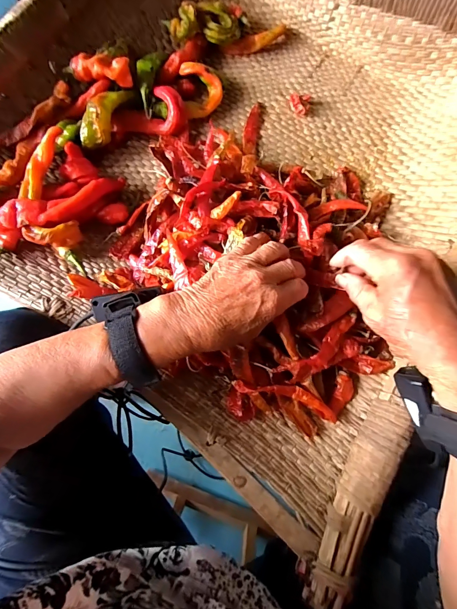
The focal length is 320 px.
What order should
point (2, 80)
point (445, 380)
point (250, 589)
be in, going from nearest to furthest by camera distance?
point (445, 380)
point (250, 589)
point (2, 80)

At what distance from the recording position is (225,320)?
10.34 inches

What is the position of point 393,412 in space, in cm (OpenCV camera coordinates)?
(15.7, 10.3, 31.3)

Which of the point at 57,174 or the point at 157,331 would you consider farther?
the point at 57,174

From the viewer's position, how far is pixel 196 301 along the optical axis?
10.43 inches

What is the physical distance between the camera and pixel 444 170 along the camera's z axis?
39.7cm

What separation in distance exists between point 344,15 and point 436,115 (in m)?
0.19

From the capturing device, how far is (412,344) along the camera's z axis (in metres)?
0.24

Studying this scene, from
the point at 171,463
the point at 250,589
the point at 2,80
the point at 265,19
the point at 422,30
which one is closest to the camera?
the point at 250,589

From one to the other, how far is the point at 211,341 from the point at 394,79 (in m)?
0.50

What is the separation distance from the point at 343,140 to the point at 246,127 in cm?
13.8

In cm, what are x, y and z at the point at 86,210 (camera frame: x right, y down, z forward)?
(-16.9, -11.2, 37.4)

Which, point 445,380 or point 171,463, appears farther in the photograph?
point 171,463

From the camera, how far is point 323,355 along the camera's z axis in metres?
0.32

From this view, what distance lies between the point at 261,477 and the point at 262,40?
58.1cm

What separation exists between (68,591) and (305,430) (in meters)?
0.24

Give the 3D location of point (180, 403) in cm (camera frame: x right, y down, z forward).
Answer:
(-5.0, 10.5, 33.9)

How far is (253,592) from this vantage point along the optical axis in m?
0.30

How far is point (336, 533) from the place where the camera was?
0.30m

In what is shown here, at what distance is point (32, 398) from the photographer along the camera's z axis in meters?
0.24

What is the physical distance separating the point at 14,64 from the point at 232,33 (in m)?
0.28

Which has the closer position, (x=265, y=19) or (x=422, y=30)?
(x=422, y=30)

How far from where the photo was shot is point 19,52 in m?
0.36
